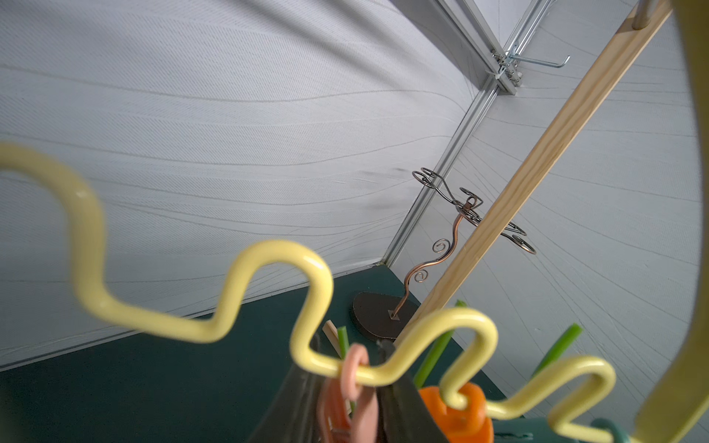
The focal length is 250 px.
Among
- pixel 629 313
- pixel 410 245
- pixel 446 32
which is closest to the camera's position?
pixel 446 32

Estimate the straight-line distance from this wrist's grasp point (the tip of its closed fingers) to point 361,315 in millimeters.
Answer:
491

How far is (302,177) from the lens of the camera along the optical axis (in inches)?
16.87

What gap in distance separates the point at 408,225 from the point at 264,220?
0.468 metres

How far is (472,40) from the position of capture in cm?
40.1

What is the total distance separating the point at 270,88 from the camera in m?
0.313

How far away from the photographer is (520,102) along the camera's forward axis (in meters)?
0.579

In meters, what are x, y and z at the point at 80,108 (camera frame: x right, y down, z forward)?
(-0.246, -0.090, 0.225)

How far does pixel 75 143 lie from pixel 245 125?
159mm

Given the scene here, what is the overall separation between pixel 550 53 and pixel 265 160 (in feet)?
2.082

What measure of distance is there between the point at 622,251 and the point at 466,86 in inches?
17.16

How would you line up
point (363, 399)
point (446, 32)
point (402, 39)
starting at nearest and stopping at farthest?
point (363, 399) → point (402, 39) → point (446, 32)

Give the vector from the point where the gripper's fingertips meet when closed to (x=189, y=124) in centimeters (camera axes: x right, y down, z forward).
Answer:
(-18.5, -14.7, 18.9)

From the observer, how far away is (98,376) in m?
0.317

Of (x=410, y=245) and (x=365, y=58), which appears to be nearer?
(x=365, y=58)

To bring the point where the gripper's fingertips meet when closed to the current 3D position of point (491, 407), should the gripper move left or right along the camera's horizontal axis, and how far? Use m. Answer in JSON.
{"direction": "right", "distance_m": 0.052}

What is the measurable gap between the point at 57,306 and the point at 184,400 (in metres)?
0.189

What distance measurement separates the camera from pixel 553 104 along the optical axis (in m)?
0.536

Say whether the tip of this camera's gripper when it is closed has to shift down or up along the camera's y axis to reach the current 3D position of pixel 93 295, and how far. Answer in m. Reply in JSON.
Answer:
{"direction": "up", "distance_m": 0.030}

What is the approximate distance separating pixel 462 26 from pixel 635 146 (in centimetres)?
39.7

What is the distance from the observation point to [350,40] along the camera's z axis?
0.338m

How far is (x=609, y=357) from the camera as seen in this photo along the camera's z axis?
490 mm

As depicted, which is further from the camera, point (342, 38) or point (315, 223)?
point (315, 223)

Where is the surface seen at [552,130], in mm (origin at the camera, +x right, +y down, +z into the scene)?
(219, -86, 269)

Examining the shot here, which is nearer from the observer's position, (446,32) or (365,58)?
(365,58)

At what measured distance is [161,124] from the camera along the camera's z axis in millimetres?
268

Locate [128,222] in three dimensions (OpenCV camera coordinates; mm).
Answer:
(-273, 9, 304)
